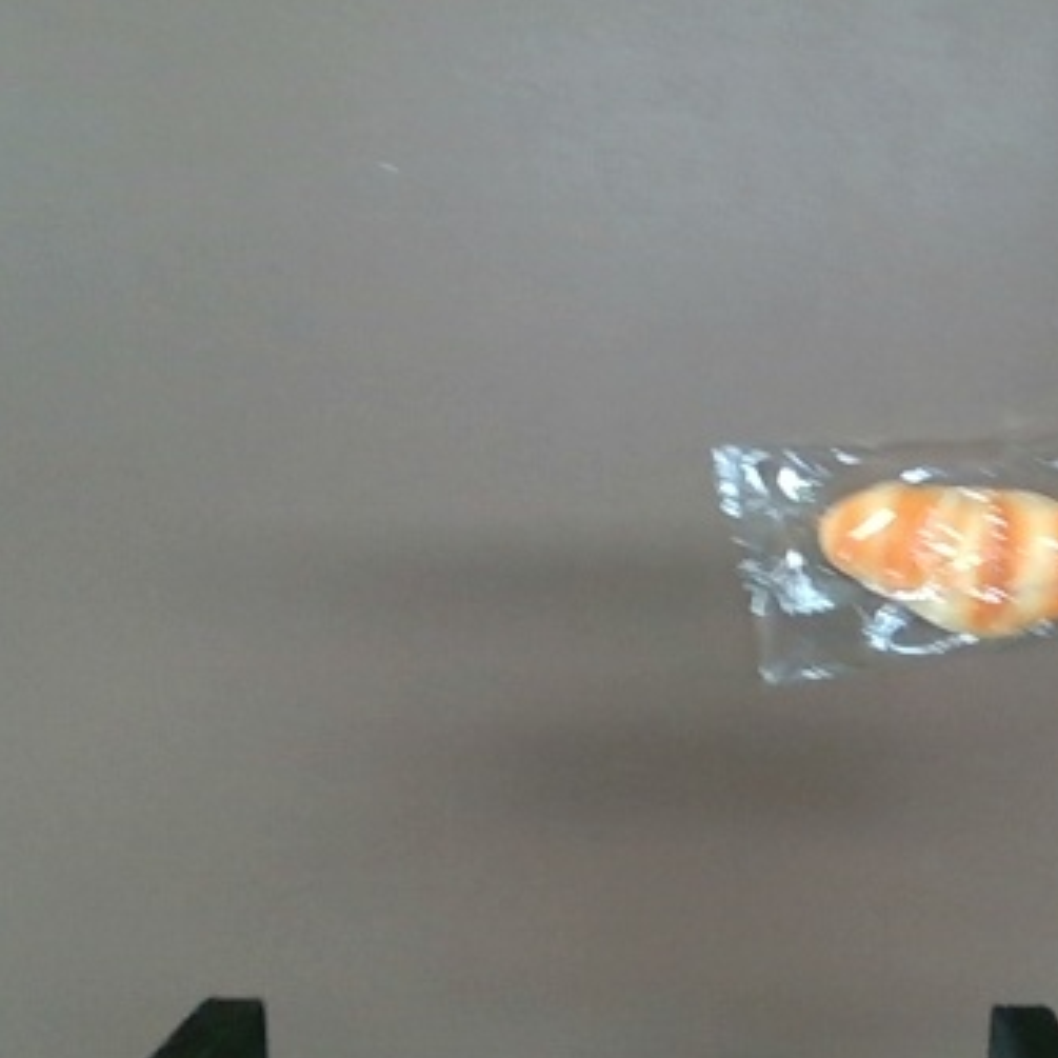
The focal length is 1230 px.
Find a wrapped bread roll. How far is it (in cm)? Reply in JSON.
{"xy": [971, 557], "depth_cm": 49.7}
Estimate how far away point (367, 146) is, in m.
0.499
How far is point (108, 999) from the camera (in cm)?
57.7
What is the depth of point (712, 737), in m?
0.547
